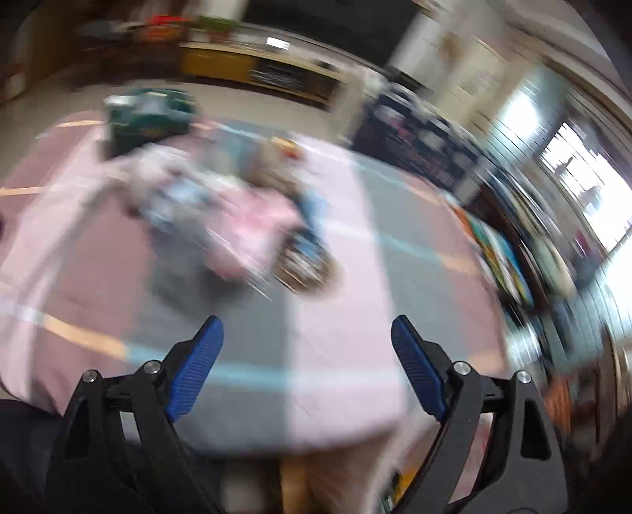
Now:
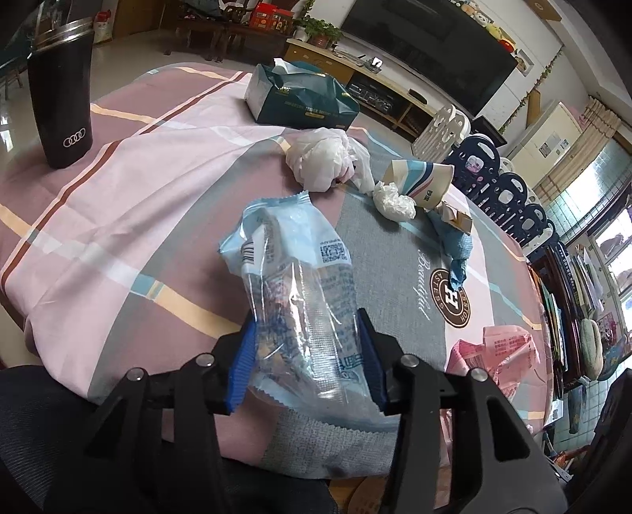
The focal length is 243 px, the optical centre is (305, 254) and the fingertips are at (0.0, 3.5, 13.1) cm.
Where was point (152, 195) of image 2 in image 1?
[36, 255]
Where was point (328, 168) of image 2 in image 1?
[145, 187]
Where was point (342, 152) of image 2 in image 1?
[153, 168]
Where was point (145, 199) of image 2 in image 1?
[33, 260]
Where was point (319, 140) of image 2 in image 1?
[137, 163]
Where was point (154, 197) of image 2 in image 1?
[37, 256]
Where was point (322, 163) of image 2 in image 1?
[141, 184]
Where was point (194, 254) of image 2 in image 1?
[66, 289]
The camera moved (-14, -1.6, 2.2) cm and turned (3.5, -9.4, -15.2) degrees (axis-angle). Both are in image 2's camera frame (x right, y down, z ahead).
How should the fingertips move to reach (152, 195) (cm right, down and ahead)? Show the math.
Same point in image 1: (36, 255)
Lens distortion: too large to triangulate
Estimated depth ≈ 15.7 cm
Right of the camera ≈ -11.8 cm
Down from the camera ≈ -4.5 cm
Offset = (right, down, depth) - fingertips = (-11.8, -4.5, 15.7) - (0.0, 3.5, 13.1) = (-11.8, -8.0, 2.6) cm
If I closed now, would that point be between the fingertips? no
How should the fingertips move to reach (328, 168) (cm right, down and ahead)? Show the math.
Same point in image 1: (145, 187)
Lens distortion: too large to triangulate
Estimated depth ≈ 23.1 cm
Right of the camera ≈ 2.3 cm
Down from the camera ≈ -8.5 cm
Offset = (right, down, depth) - fingertips = (2.3, -8.5, 23.1) - (0.0, 3.5, 13.1) = (2.3, -12.0, 10.0) cm
If I closed now, would that point be between the fingertips? no
